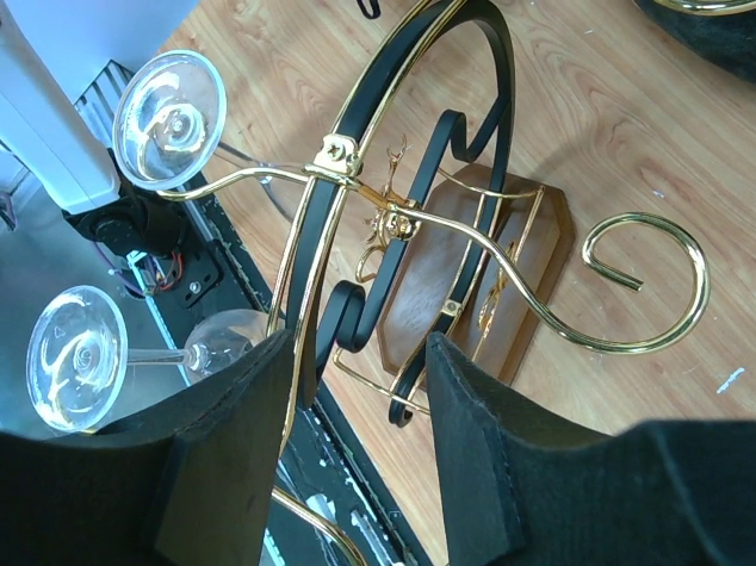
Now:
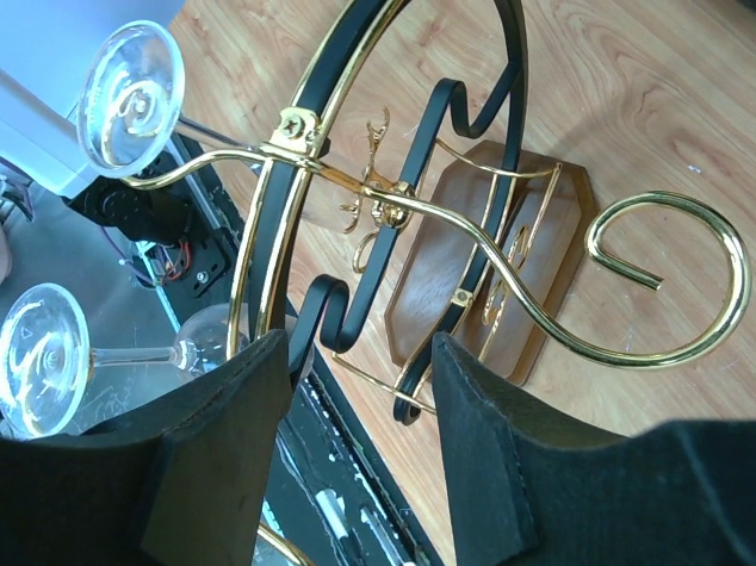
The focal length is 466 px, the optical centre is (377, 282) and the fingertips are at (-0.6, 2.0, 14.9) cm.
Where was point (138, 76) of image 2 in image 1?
[177, 99]
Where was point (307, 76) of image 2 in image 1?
[347, 108]
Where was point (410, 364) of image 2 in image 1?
[405, 368]
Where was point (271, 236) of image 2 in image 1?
[313, 245]
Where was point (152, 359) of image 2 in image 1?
[170, 360]
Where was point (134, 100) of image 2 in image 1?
[172, 120]
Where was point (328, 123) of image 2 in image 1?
[365, 147]
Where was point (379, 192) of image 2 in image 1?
[401, 207]
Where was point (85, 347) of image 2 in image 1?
[124, 344]
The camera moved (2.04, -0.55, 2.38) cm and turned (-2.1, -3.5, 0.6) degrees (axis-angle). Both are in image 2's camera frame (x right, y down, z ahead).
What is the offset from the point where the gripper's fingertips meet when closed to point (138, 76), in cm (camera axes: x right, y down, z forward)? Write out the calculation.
Same point in image 1: (177, 99)
Lens distortion: small
Without the rotation = (177, 99) rotated by (2.1, 3.5, -0.6) degrees = (205, 86)
Disparity in x = 205 - 138 = 67 px
Pixels from centre = 205 - 377 = -172 px
Depth = (focal length * move right - pixels from centre * move ahead) / disparity = (466 * 2.04 - (-172) * 2.38) / 67 = (950.64 - (-409.36)) / 67 = 1360 / 67 = 20.3 cm
Right of the camera ≈ -10.6 cm
Down from the camera ≈ -9.1 cm
Offset = (right, down, depth) - fingertips = (-10.6, -9.1, 20.3) - (-0.6, 2.0, 14.9) = (-10.0, -11.1, 5.4) cm
Between the fingers? no
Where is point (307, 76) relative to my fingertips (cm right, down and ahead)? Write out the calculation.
Same point in image 1: (347, 108)
Lens distortion: small
Without the rotation = (347, 108) rotated by (2.1, 3.5, -0.6) degrees = (373, 89)
Disparity in x = 373 - 307 = 66 px
Pixels from centre = 373 - 377 = -4 px
Depth = (focal length * move right - pixels from centre * move ahead) / disparity = (466 * 2.04 - (-4) * 2.38) / 66 = (950.64 - (-9.52)) / 66 = 960.16 / 66 = 14.5 cm
Right of the camera = (x - centre x) * depth / focal length = (307 - 377) * 14.5 / 466 = -2.2 cm
Down from the camera = (y - centre y) * depth / focal length = (76 - 282) * 14.5 / 466 = -6.4 cm
Offset = (right, down, depth) - fingertips = (-2.2, -6.4, 14.5) - (-0.6, 2.0, 14.9) = (-1.6, -8.4, -0.4) cm
Between the fingers? no
